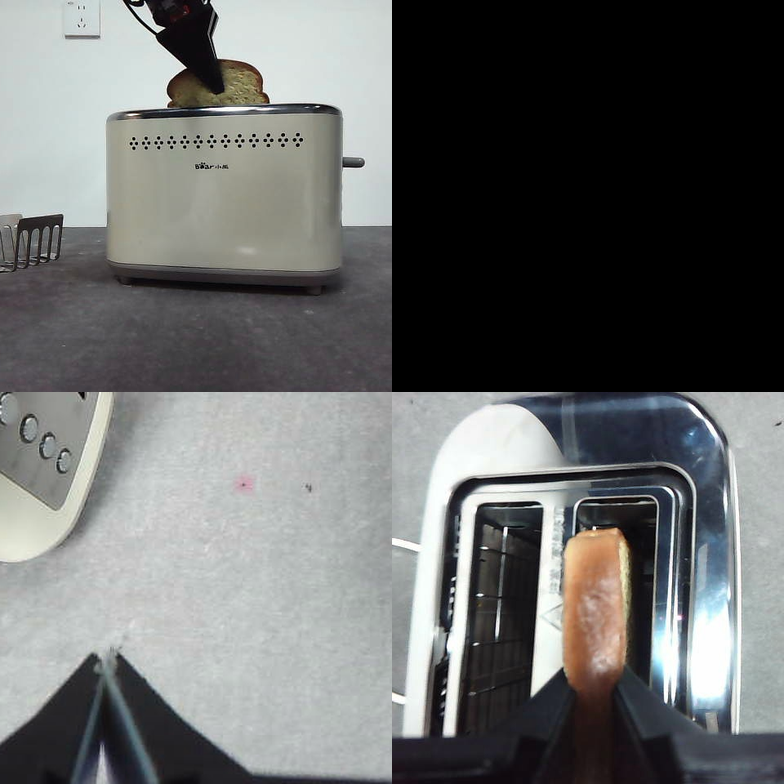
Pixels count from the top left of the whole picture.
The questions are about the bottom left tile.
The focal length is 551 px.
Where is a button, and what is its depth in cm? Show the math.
Location: (7, 409)
Edges: (7, 392), (7, 424)
Apparent size = 424 − 392 = 32 px
True size ≈ 1.4 cm
Depth = focal length × true size / apparent size = 551 × 1.4 / 32 = 24.1 cm
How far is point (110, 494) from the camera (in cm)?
36.3
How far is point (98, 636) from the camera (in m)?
0.35
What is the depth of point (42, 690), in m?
0.35
